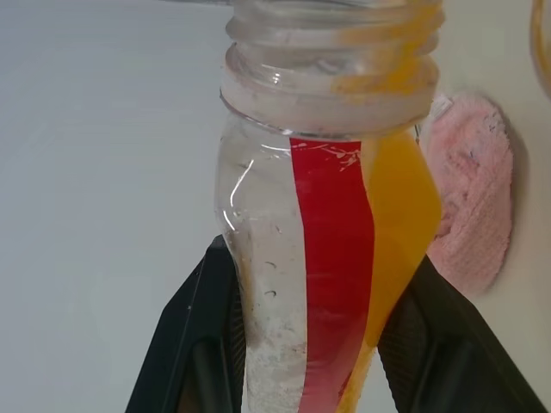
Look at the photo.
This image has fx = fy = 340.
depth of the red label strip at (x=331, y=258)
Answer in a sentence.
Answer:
It's about 6.2 cm away.
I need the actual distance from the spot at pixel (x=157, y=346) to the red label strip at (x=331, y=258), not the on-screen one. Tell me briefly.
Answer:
roughly 3.5 cm
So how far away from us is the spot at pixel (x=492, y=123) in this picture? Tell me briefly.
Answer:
31.7 cm.
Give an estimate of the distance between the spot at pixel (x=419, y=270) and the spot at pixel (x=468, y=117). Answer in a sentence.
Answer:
I get 34.6 cm.
